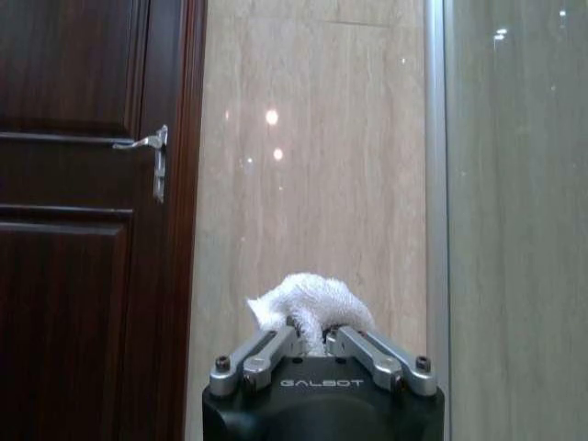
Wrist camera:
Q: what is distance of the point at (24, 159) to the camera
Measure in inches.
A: about 28.9 inches
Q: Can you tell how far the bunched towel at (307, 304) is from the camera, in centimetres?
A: about 20.1 centimetres
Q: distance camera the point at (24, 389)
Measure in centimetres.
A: about 68.8 centimetres
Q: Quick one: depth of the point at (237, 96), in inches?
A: about 26.4 inches
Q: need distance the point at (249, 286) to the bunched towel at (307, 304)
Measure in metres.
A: about 0.448 metres
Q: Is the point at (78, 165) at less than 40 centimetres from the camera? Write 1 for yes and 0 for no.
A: 0
